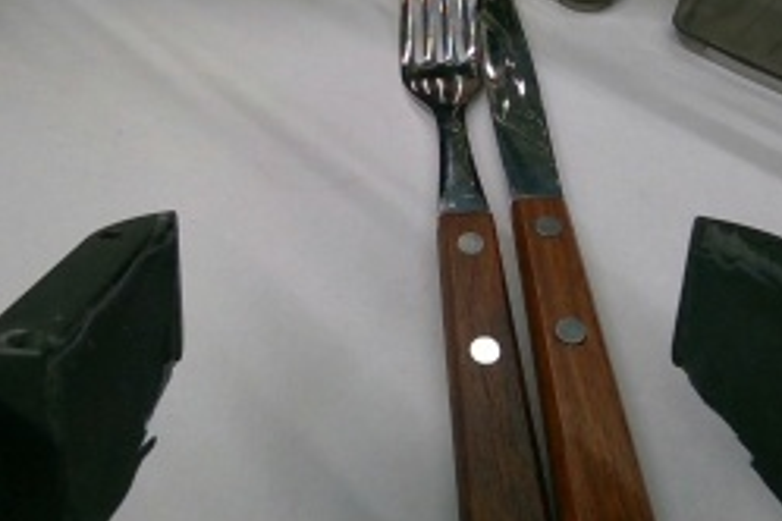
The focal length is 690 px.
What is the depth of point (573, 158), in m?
0.178
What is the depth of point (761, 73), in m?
0.192
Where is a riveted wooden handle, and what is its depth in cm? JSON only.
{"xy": [500, 484], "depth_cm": 11.6}
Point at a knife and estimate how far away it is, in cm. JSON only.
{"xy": [604, 506], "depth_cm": 11.2}
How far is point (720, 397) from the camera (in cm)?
8.8
